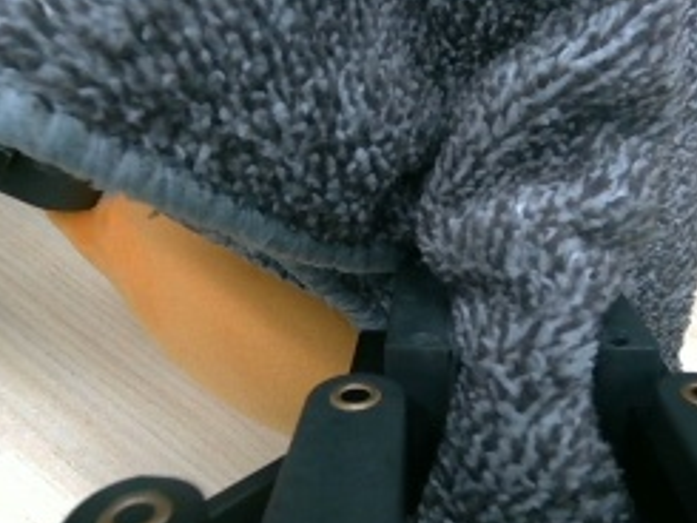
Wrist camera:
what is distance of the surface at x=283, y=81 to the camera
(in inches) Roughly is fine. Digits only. 3
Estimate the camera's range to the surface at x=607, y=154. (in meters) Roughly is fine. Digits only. 0.07
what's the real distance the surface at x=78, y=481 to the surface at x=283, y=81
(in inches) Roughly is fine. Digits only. 6
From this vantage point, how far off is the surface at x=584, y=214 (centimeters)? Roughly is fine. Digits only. 7
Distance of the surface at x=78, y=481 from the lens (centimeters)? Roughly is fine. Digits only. 17
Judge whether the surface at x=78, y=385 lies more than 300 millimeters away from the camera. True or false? false
